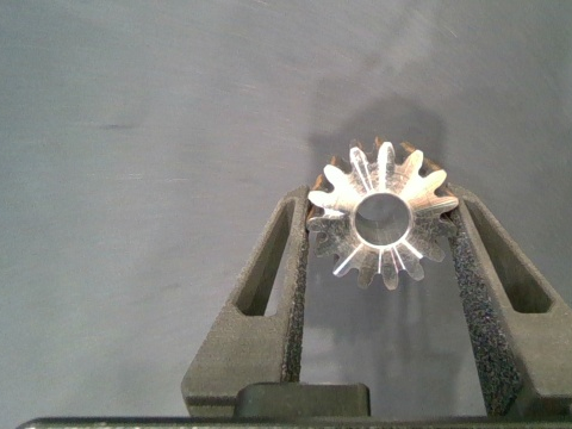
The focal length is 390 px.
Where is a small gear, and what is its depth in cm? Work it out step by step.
Pixel: (352, 219)
Edges: (314, 206), (450, 223)
Size in the image = √((450 - 314)² + (223 - 206)²) = 137 px
True size ≈ 3.7 cm
Depth = focal length × true size / size in the image = 390 × 3.7 / 137 = 10.5 cm
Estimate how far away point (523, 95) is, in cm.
16.3
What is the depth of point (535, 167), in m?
0.168
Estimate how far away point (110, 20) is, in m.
0.169
